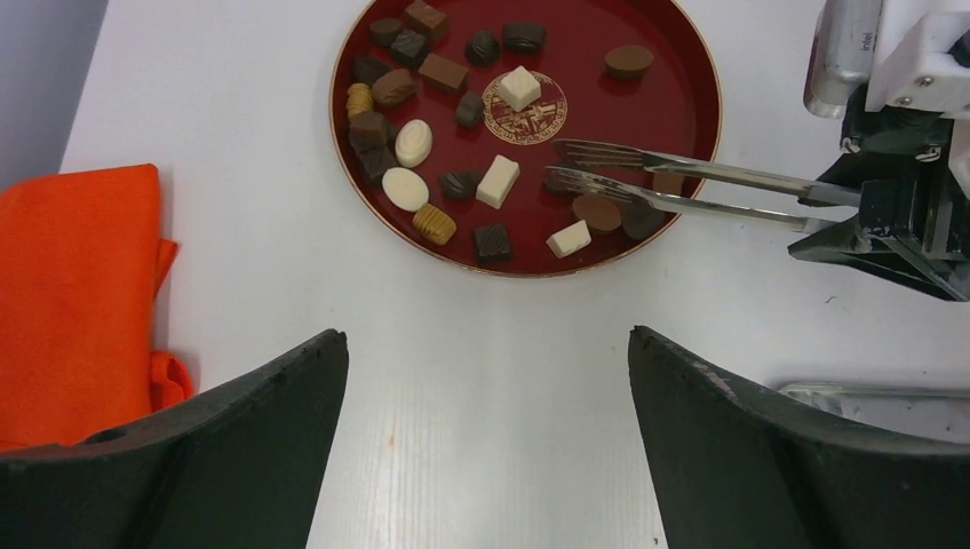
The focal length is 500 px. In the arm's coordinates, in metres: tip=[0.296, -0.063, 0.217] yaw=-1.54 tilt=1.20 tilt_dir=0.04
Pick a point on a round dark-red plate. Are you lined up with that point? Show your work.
Round dark-red plate: at (669, 109)
Where the gripper would land, going straight down: (491, 395)
Gap right in the image: about 0.147 m
Gap up in the image: about 0.226 m
Image right, in the arm's axes = (cos(yaw), sin(yaw)) = (cos(-1.54), sin(-1.54)) = (0.031, -1.000)
Image up, in the arm's axes = (-sin(yaw), cos(yaw)) = (1.000, 0.031)
Move = gap right * image right + gap up * image up = 0.147 * (0.031, -1.000) + 0.226 * (1.000, 0.031) = (0.231, -0.140) m
Target = tip + move = (0.296, -0.063) + (0.231, -0.140) = (0.527, -0.203) m
Distance to move = sqrt(0.231^2 + (-0.140)^2) = 0.270 m
Lined up (within 0.02 m)? 0.270 >= 0.02, so no
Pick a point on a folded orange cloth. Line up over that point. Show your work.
Folded orange cloth: at (74, 297)
Where the gripper would land, going straight down: (491, 395)
Gap right in the image: about -0.290 m
Gap up in the image: about 0.064 m
Image right, in the arm's axes = (cos(yaw), sin(yaw)) = (cos(-1.54), sin(-1.54)) = (0.031, -1.000)
Image up, in the arm's axes = (-sin(yaw), cos(yaw)) = (1.000, 0.031)
Move = gap right * image right + gap up * image up = -0.290 * (0.031, -1.000) + 0.064 * (1.000, 0.031) = (0.055, 0.292) m
Target = tip + move = (0.296, -0.063) + (0.055, 0.292) = (0.351, 0.229) m
Distance to move = sqrt(0.055^2 + 0.292^2) = 0.297 m
Lined up before moving (within 0.02 m)? 0.297 >= 0.02, so no
